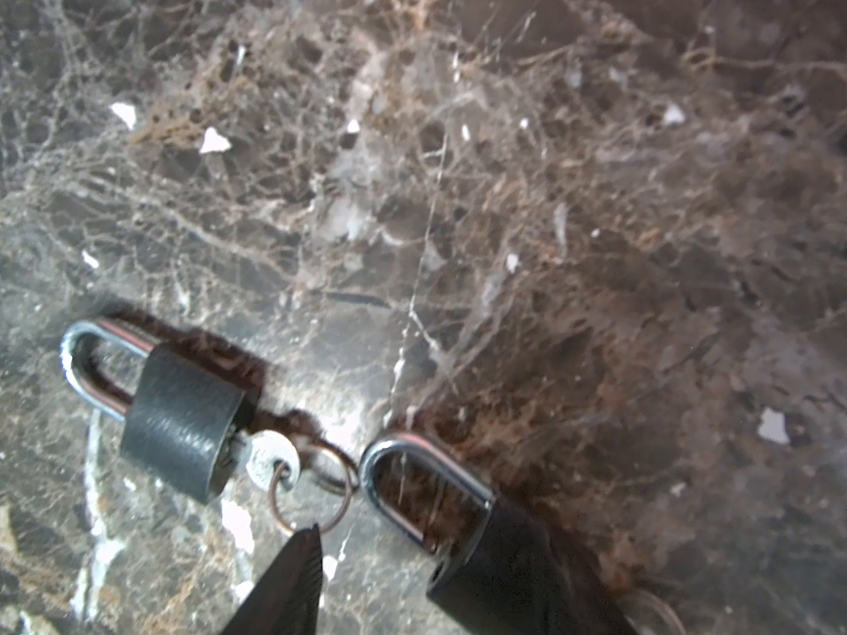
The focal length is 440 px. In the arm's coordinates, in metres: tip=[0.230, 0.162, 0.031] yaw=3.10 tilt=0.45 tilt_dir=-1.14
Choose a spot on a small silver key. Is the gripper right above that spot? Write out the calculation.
Small silver key: pixel (273, 448)
Spot straight below the gripper: (435, 503)
Error right in the image ~ -0.041 m
Error up in the image ~ 0.014 m
Image right, in the arm's axes = (cos(yaw), sin(yaw)) = (cos(3.10), sin(3.10)) = (-0.999, 0.042)
Image up, in the arm's axes = (-sin(yaw), cos(yaw)) = (-0.042, -0.999)
Move = error right * image right + error up * image up = -0.041 * (-0.999, 0.042) + 0.014 * (-0.042, -0.999) = (0.040, -0.016) m
Target = tip + move = (0.230, 0.162) + (0.040, -0.016) = (0.270, 0.146) m
Length of the move = sqrt(0.040**2 + (-0.016)**2) = 0.043 m
Lined up (within 0.02 m)? 0.043 >= 0.02, so no
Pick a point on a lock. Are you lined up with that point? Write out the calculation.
Lock: pixel (492, 577)
Spot straight below the gripper: (435, 503)
Error right in the image ~ 0.015 m
Error up in the image ~ -0.006 m
Image right, in the arm's axes = (cos(yaw), sin(yaw)) = (cos(3.10), sin(3.10)) = (-0.999, 0.042)
Image up, in the arm's axes = (-sin(yaw), cos(yaw)) = (-0.042, -0.999)
Move = error right * image right + error up * image up = 0.015 * (-0.999, 0.042) + (-0.006) * (-0.042, -0.999) = (-0.015, 0.007) m
Target = tip + move = (0.230, 0.162) + (-0.015, 0.007) = (0.215, 0.169) m
Length of the move = sqrt((-0.015)**2 + 0.007**2) = 0.017 m
Lined up (within 0.02 m)? 0.017 < 0.02, so yes
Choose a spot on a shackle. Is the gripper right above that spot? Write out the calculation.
Shackle: pixel (409, 443)
Spot straight below the gripper: (435, 503)
Error right in the image ~ -0.007 m
Error up in the image ~ 0.017 m
Image right, in the arm's axes = (cos(yaw), sin(yaw)) = (cos(3.10), sin(3.10)) = (-0.999, 0.042)
Image up, in the arm's axes = (-sin(yaw), cos(yaw)) = (-0.042, -0.999)
Move = error right * image right + error up * image up = -0.007 * (-0.999, 0.042) + 0.017 * (-0.042, -0.999) = (0.006, -0.017) m
Target = tip + move = (0.230, 0.162) + (0.006, -0.017) = (0.236, 0.145) m
Length of the move = sqrt(0.006**2 + (-0.017)**2) = 0.018 m
Lined up (within 0.02 m)? 0.018 < 0.02, so yes
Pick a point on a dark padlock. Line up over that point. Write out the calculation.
Dark padlock: pixel (185, 413)
Spot straight below the gripper: (435, 503)
Error right in the image ~ -0.062 m
Error up in the image ~ 0.023 m
Image right, in the arm's axes = (cos(yaw), sin(yaw)) = (cos(3.10), sin(3.10)) = (-0.999, 0.042)
Image up, in the arm's axes = (-sin(yaw), cos(yaw)) = (-0.042, -0.999)
Move = error right * image right + error up * image up = -0.062 * (-0.999, 0.042) + 0.023 * (-0.042, -0.999) = (0.061, -0.026) m
Target = tip + move = (0.230, 0.162) + (0.061, -0.026) = (0.291, 0.136) m
Length of the move = sqrt(0.061**2 + (-0.026)**2) = 0.066 m
Lined up already (within 0.02 m)? 0.066 >= 0.02, so no
